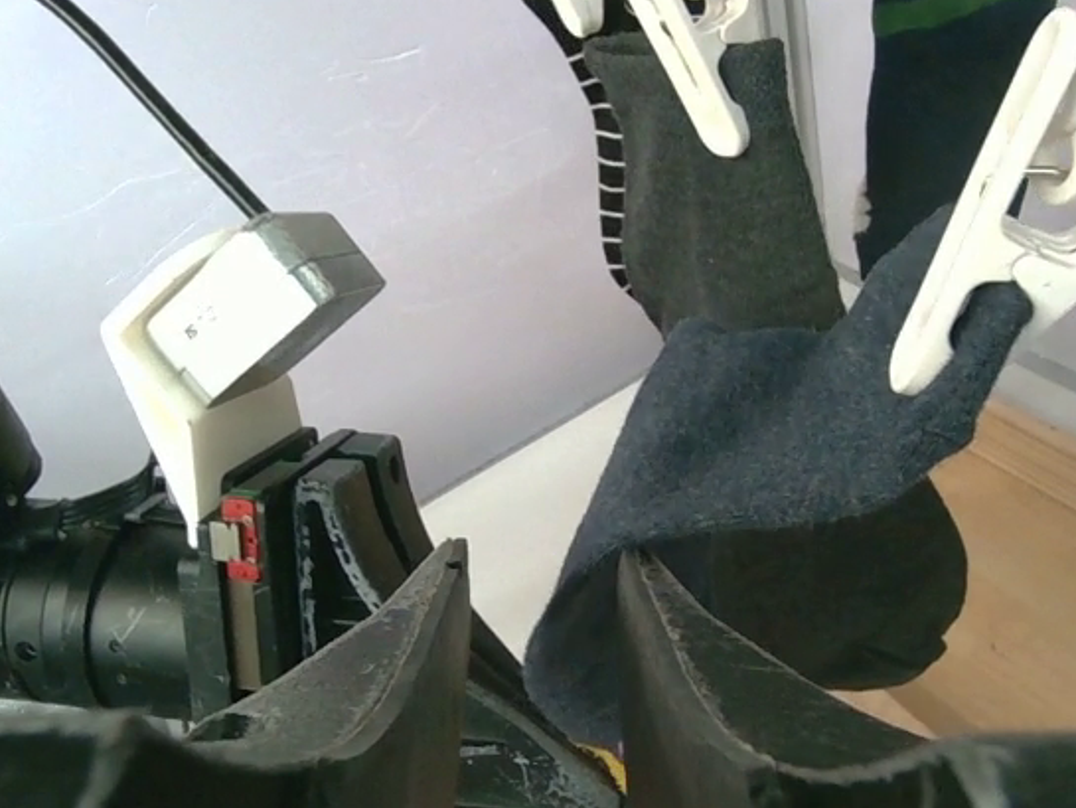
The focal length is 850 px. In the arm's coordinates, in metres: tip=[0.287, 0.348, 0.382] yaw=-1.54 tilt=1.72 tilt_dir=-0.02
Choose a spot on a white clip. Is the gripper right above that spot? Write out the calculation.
White clip: at (996, 251)
Going straight down, the gripper lands at: (556, 585)
Gap right in the picture ≈ 0.076 m
Gap up in the picture ≈ 0.003 m
Picture right, in the arm's axes = (cos(yaw), sin(yaw)) = (cos(-1.54), sin(-1.54)) = (0.031, -1.000)
Picture up, in the arm's axes = (-sin(yaw), cos(yaw)) = (1.000, 0.031)
Move = gap right × picture right + gap up × picture up = 0.076 × (0.031, -1.000) + 0.003 × (1.000, 0.031) = (0.005, -0.076) m
Target = tip + move = (0.287, 0.348) + (0.005, -0.076) = (0.292, 0.272) m
Distance to move = √(0.005² + (-0.076)²) = 0.076 m
Lined up (within 0.02 m)? 0.076 ≥ 0.02, so no
